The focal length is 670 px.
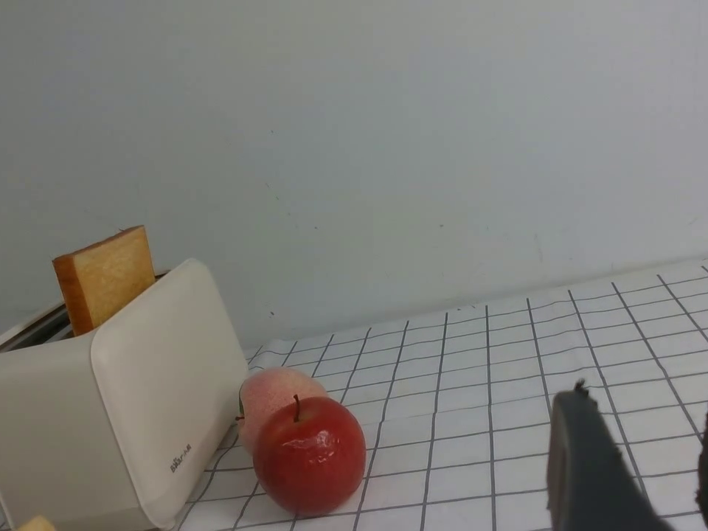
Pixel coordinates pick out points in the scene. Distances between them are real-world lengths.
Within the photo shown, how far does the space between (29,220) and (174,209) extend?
0.190 meters

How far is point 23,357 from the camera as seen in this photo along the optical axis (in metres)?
0.467

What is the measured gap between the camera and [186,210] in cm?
81.6

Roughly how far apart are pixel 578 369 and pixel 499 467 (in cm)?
14.7

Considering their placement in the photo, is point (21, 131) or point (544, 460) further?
point (21, 131)

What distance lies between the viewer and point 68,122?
0.801 m

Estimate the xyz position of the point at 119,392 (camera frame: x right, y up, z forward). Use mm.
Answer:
(-158, -86, 460)

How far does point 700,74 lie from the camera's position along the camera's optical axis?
67.1 centimetres

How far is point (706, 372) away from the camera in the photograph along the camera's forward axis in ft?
1.689

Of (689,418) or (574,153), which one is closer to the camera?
(689,418)

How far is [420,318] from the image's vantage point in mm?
807

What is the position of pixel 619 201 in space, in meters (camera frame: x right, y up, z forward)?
(0.292, 0.070, 0.728)

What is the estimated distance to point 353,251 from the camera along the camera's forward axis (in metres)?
0.799

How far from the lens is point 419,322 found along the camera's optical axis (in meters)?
0.793

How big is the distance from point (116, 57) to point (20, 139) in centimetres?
16.4

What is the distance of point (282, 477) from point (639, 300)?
0.421 m

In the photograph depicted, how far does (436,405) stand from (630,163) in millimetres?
347

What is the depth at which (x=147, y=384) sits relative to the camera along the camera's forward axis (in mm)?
497

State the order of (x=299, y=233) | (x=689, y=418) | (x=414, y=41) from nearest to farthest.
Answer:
(x=689, y=418)
(x=414, y=41)
(x=299, y=233)

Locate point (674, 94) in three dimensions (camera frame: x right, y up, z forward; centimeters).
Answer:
(33.0, 17.7, 68.1)

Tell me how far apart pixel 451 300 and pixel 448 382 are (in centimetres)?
18.8

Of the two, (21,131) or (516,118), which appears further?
(21,131)

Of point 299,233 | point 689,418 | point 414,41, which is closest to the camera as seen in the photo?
point 689,418
